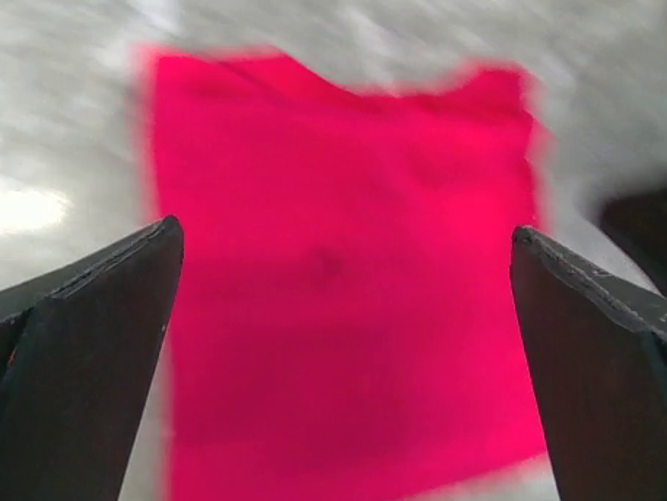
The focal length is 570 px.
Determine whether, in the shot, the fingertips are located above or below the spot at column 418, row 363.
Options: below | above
above
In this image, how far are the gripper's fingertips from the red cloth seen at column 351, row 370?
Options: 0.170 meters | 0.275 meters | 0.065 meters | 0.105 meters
0.170 meters
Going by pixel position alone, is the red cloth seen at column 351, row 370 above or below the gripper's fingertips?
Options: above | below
below
